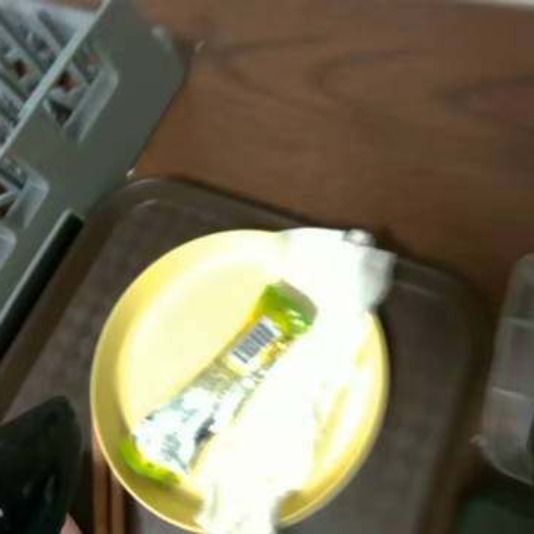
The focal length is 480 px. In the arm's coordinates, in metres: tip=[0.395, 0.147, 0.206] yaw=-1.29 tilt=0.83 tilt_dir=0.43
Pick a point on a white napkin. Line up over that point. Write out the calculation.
White napkin: pixel (258, 460)
Spot straight below the gripper: (351, 455)
Gap right in the image: about -0.054 m
Gap up in the image: about -0.003 m
Image right, in the arm's axes = (cos(yaw), sin(yaw)) = (cos(-1.29), sin(-1.29)) = (0.277, -0.961)
Image up, in the arm's axes = (-sin(yaw), cos(yaw)) = (0.961, 0.277)
Move = gap right * image right + gap up * image up = -0.054 * (0.277, -0.961) + (-0.003) * (0.961, 0.277) = (-0.018, 0.051) m
Goal = tip + move = (0.395, 0.147) + (-0.018, 0.051) = (0.377, 0.198) m
Length of the move = sqrt((-0.018)^2 + 0.051^2) = 0.054 m
Already lined up (within 0.02 m)? 0.054 >= 0.02, so no
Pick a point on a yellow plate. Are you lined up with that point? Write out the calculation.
Yellow plate: pixel (178, 316)
Spot straight below the gripper: (351, 455)
Gap right in the image: about -0.117 m
Gap up in the image: about 0.089 m
Image right, in the arm's axes = (cos(yaw), sin(yaw)) = (cos(-1.29), sin(-1.29)) = (0.277, -0.961)
Image up, in the arm's axes = (-sin(yaw), cos(yaw)) = (0.961, 0.277)
Move = gap right * image right + gap up * image up = -0.117 * (0.277, -0.961) + 0.089 * (0.961, 0.277) = (0.053, 0.137) m
Goal = tip + move = (0.395, 0.147) + (0.053, 0.137) = (0.448, 0.284) m
Length of the move = sqrt(0.053^2 + 0.137^2) = 0.147 m
Lined up (within 0.02 m)? 0.147 >= 0.02, so no
